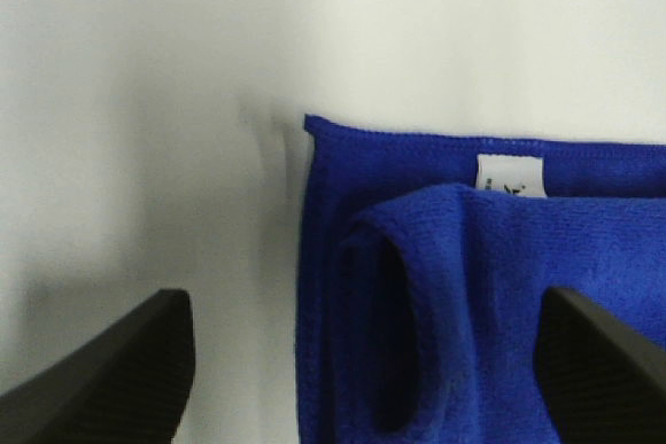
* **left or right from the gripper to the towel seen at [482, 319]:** right
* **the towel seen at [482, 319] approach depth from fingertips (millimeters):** 25
